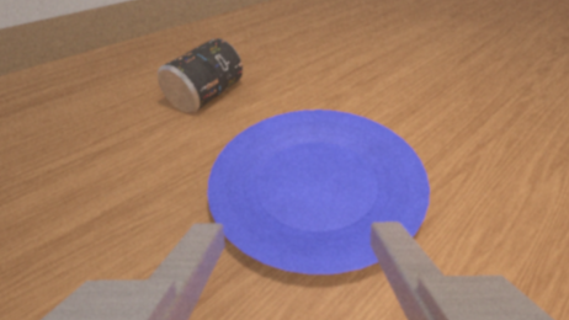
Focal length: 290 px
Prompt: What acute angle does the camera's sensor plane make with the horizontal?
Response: 47°

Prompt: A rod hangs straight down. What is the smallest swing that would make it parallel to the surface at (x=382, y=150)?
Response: 71°

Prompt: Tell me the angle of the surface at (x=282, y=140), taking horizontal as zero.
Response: 19°

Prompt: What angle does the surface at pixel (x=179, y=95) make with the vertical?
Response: 0°

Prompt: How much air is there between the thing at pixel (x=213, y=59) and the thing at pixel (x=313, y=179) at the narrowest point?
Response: 89 millimetres

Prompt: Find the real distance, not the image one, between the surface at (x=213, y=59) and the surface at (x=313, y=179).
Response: 236 millimetres

